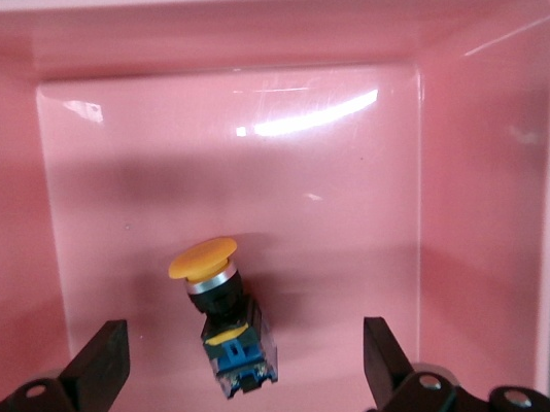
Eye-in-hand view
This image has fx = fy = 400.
How much must you move, and which ways, to put your fingers on the small orange-capped push-button at (204, 261)?
2.3 centimeters to the left, 1.4 centimeters up, 4.1 centimeters forward

Relative to my gripper, is the pink rectangular plastic bin at (365, 130) on the left or the right?
Right

What's the approach-axis offset to the pink rectangular plastic bin at (365, 130) from the fingertips?
7.2 centimeters

Along the tool's up/down axis, how far is the pink rectangular plastic bin at (365, 130) from the gripper's pointing line?
8.1 centimeters up

